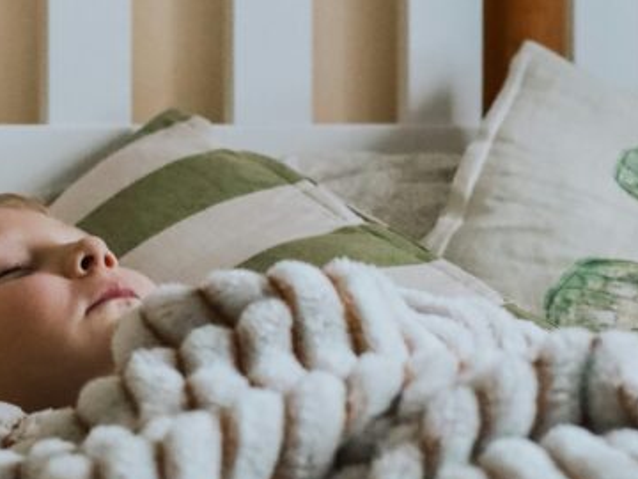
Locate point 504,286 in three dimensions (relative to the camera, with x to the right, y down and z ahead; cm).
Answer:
(15, 4, 142)

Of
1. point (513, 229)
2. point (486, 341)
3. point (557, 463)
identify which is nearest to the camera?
point (557, 463)

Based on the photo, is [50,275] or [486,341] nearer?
[486,341]

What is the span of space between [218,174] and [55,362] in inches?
13.7

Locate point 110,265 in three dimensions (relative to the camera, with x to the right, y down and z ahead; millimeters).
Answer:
(-139, 17, 1187)

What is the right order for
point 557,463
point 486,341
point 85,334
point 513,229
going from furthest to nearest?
point 513,229 > point 85,334 > point 486,341 > point 557,463

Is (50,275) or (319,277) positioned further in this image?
(50,275)

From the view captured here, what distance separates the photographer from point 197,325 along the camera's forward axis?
2.48 ft

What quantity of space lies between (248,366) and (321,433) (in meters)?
0.05

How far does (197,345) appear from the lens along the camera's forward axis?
28.6 inches

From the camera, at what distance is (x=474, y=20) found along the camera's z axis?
175 cm

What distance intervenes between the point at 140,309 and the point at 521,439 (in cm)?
19

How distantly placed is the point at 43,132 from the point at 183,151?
170 mm

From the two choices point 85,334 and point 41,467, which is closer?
point 41,467

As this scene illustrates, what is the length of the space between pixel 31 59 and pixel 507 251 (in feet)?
1.79

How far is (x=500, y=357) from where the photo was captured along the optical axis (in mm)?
722

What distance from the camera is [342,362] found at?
721 millimetres

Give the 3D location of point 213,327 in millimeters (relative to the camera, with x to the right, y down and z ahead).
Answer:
(-44, 37, 740)

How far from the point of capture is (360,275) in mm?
762

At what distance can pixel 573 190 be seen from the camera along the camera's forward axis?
1498mm

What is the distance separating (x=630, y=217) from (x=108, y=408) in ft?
2.77

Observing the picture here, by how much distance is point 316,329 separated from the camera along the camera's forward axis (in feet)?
2.40

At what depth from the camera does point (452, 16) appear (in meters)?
1.74
